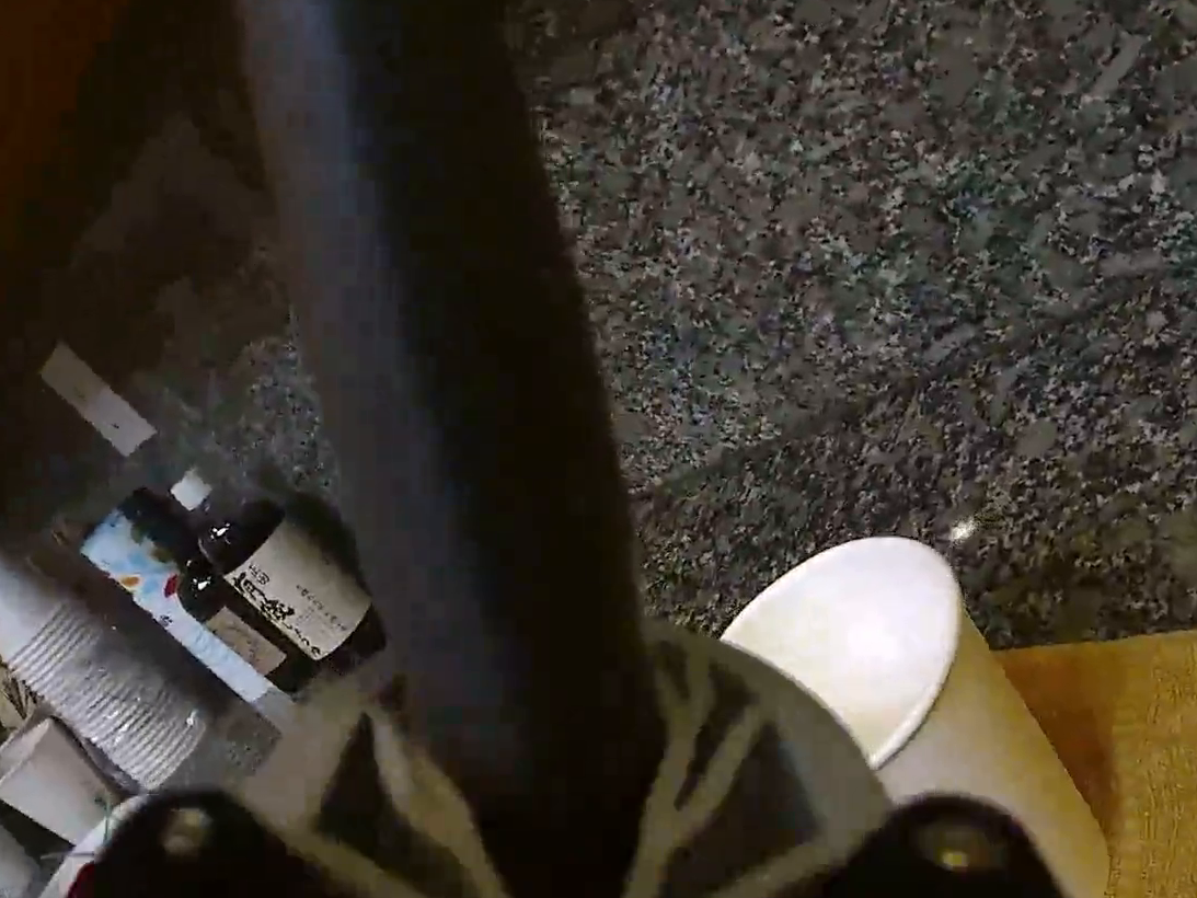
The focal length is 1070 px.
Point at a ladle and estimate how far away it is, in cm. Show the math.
Position in the image: (381, 104)
Opposite edges: (282, 236), (544, 170)
Size in the image = √((544 - 282)² + (236 - 170)²) = 270 px
Real size ≈ 2.1 cm
Distance = focal length · real size / size in the image = 1070 · 2.1 / 270 = 8.3 cm
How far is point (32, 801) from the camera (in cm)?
98.0
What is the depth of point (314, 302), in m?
0.08
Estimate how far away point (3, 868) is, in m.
1.01
